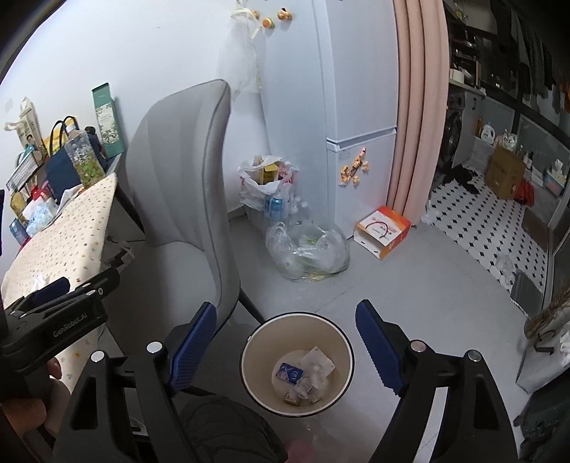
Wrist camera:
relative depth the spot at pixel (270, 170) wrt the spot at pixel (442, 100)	49.0 cm
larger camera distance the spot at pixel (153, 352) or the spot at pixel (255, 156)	the spot at pixel (255, 156)
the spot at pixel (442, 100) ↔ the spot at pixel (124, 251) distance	169.6 cm
